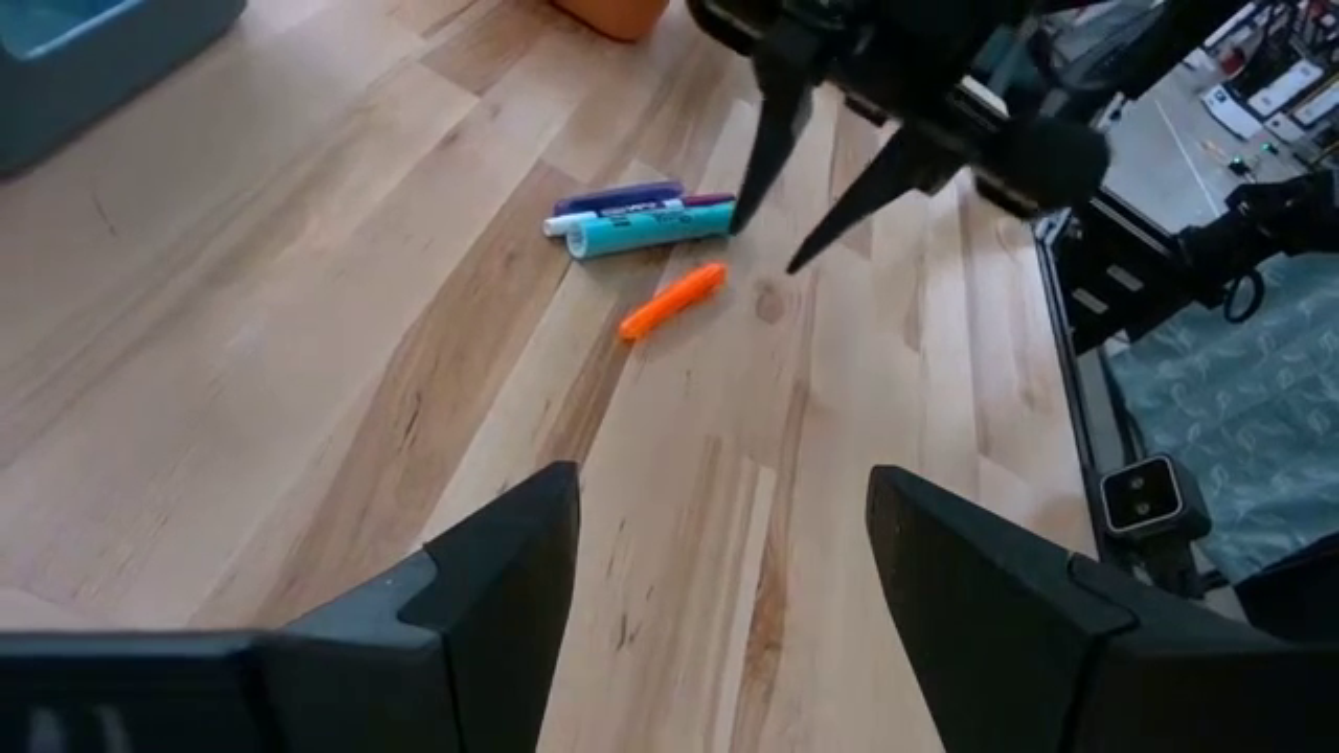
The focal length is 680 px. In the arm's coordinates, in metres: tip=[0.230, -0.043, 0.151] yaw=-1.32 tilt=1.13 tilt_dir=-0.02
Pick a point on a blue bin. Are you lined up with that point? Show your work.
Blue bin: at (86, 49)
Going straight down, the gripper lands at: (470, 722)
Error right in the picture ≈ -0.180 m
Error up in the picture ≈ 0.178 m
Picture right, in the arm's axes = (cos(yaw), sin(yaw)) = (cos(-1.32), sin(-1.32)) = (0.248, -0.969)
Picture up, in the arm's axes = (-sin(yaw), cos(yaw)) = (0.969, 0.248)
Move = error right × picture right + error up × picture up = -0.180 × (0.248, -0.969) + 0.178 × (0.969, 0.248) = (0.128, 0.219) m
New position = tip + move = (0.230, -0.043) + (0.128, 0.219) = (0.358, 0.176) m
Length of the move = √(0.128² + 0.219²) = 0.254 m
Lined up (within 0.02 m)? 0.254 ≥ 0.02, so no
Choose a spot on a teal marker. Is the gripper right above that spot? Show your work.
Teal marker: at (607, 237)
Going straight down, the gripper lands at: (470, 722)
Error right in the picture ≈ 0.019 m
Error up in the picture ≈ 0.223 m
Picture right, in the arm's axes = (cos(yaw), sin(yaw)) = (cos(-1.32), sin(-1.32)) = (0.248, -0.969)
Picture up, in the arm's axes = (-sin(yaw), cos(yaw)) = (0.969, 0.248)
Move = error right × picture right + error up × picture up = 0.019 × (0.248, -0.969) + 0.223 × (0.969, 0.248) = (0.221, 0.037) m
New position = tip + move = (0.230, -0.043) + (0.221, 0.037) = (0.451, -0.006) m
Length of the move = √(0.221² + 0.037²) = 0.224 m
Lined up (within 0.02 m)? 0.224 ≥ 0.02, so no
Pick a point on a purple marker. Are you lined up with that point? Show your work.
Purple marker: at (653, 191)
Going straight down, the gripper lands at: (470, 722)
Error right in the picture ≈ 0.043 m
Error up in the picture ≈ 0.275 m
Picture right, in the arm's axes = (cos(yaw), sin(yaw)) = (cos(-1.32), sin(-1.32)) = (0.248, -0.969)
Picture up, in the arm's axes = (-sin(yaw), cos(yaw)) = (0.969, 0.248)
Move = error right × picture right + error up × picture up = 0.043 × (0.248, -0.969) + 0.275 × (0.969, 0.248) = (0.277, 0.027) m
New position = tip + move = (0.230, -0.043) + (0.277, 0.027) = (0.507, -0.016) m
Length of the move = √(0.277² + 0.027²) = 0.278 m
Lined up (within 0.02 m)? 0.278 ≥ 0.02, so no
